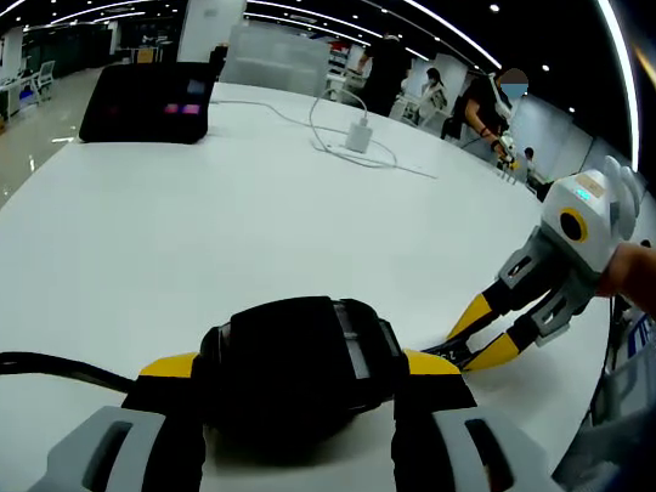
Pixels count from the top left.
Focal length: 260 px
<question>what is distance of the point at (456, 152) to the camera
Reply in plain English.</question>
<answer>That's 105.9 cm.</answer>
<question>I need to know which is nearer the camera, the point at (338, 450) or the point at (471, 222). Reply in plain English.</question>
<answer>Pretty sure it's the point at (338, 450).</answer>
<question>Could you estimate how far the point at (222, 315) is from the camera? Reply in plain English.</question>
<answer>Somewhere near 16.7 cm.</answer>
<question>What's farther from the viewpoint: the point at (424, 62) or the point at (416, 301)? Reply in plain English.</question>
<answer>The point at (424, 62), I'd say.</answer>
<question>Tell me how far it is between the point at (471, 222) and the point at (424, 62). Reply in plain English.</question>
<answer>Roughly 674.1 cm in a straight line.</answer>
